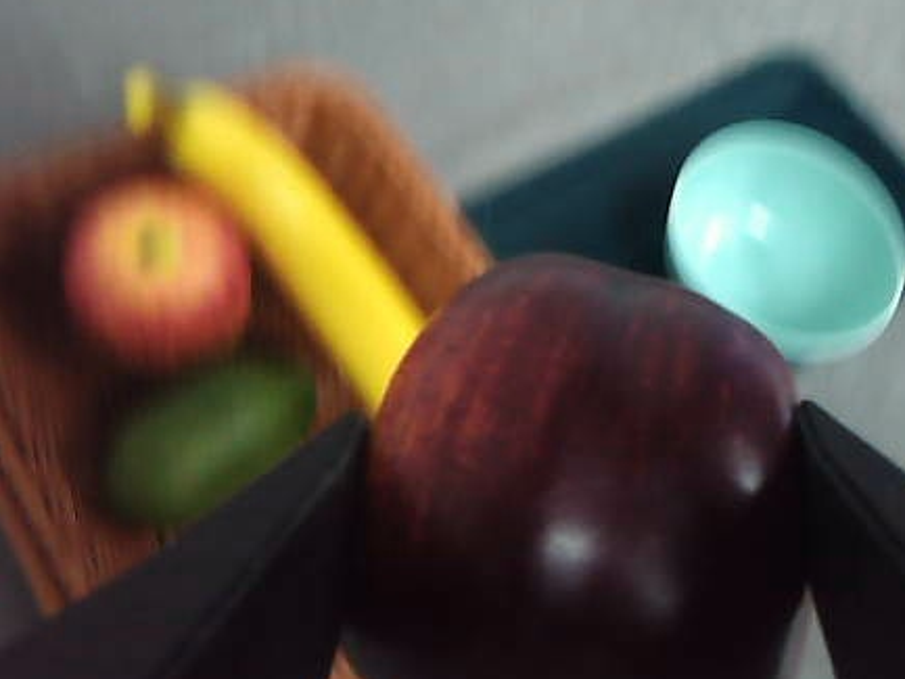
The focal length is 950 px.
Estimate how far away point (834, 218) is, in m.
0.494
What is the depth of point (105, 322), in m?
0.354
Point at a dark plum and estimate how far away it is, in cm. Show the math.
Pixel: (577, 489)
Edge pixels: (368, 481), (784, 481)
Span in pixels = 784 - 368 = 416 px
Real span ≈ 4.5 cm
Depth = focal length · real span / span in pixels = 950 · 4.5 / 416 = 10.3 cm
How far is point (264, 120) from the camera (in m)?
0.415
